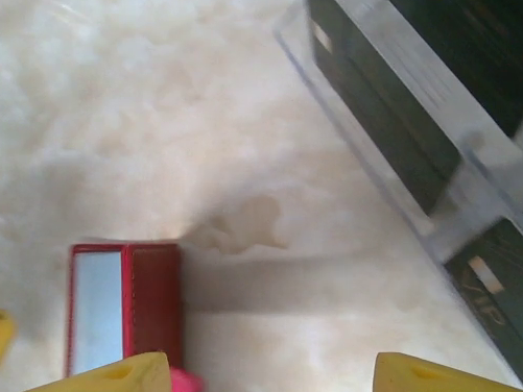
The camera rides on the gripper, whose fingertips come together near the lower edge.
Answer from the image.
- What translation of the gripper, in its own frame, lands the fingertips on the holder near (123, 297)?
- left 63 millimeters; down 35 millimeters; forward 76 millimeters
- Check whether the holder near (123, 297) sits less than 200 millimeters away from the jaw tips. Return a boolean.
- true
